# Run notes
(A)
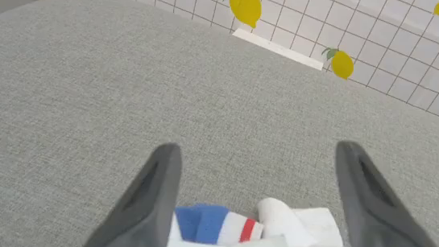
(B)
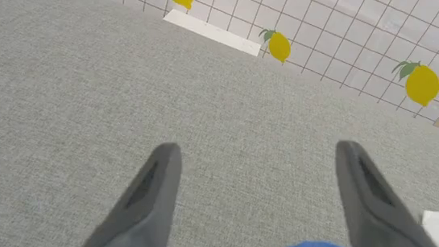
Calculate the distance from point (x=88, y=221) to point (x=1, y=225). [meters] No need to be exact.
Point (x=88, y=221) and point (x=1, y=225) sit about 0.04m from each other.
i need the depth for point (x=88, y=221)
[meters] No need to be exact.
Along the camera's viewing axis, point (x=88, y=221) is 0.19m out.
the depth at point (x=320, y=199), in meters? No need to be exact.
Point (x=320, y=199) is at a depth of 0.25m.
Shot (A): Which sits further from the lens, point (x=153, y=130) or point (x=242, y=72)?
In terms of distance to the camera, between point (x=242, y=72) and point (x=153, y=130) the larger belongs to point (x=242, y=72).
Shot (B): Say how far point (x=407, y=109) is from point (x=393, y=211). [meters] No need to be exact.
The Euclidean distance from point (x=407, y=109) to point (x=393, y=211) measures 0.92m.
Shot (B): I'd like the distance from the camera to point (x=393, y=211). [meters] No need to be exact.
In camera coordinates, point (x=393, y=211) has a depth of 0.08m.
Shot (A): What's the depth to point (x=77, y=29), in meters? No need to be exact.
The estimated depth of point (x=77, y=29) from the camera is 0.35m.
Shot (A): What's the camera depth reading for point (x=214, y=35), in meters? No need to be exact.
The range from the camera to point (x=214, y=35) is 0.41m.
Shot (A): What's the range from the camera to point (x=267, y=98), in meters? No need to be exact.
Relative to the camera, point (x=267, y=98) sits at a depth of 0.32m.
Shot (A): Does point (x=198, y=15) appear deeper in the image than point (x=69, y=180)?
Yes
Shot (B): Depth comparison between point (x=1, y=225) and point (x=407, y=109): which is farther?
Comparing how far point (x=1, y=225) and point (x=407, y=109) are from the camera, the farther is point (x=407, y=109).
